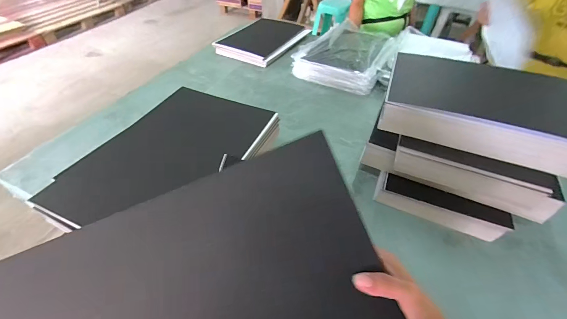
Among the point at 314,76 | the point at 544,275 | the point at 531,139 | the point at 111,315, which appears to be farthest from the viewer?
the point at 314,76

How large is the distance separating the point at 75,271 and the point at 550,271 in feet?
2.58

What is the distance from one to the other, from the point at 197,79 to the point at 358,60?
23.17 inches

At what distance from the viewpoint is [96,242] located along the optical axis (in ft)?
0.80

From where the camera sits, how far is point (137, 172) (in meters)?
0.59

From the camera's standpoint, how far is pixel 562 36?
99.8cm

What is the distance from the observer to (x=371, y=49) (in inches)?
41.26

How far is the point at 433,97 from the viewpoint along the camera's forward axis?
1043 millimetres

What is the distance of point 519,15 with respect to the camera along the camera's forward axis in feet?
3.62

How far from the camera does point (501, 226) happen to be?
561mm

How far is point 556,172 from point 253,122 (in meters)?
0.57

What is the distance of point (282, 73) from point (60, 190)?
791 millimetres

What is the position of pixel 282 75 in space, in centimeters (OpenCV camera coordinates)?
(-0.2, -32.2, 106.1)

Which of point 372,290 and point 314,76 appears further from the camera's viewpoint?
point 314,76

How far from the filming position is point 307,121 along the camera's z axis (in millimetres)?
879

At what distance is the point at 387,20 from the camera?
133.1 centimetres

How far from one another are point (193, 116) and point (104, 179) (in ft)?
0.72

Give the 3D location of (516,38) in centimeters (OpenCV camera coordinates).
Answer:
(94.0, -48.8, 111.9)

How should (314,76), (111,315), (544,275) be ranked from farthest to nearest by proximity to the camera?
(314,76) → (544,275) → (111,315)

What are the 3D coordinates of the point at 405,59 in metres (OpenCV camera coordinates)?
(0.463, -0.378, 1.048)

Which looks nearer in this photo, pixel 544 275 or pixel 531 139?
pixel 531 139

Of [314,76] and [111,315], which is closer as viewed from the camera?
[111,315]

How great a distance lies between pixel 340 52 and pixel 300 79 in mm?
181
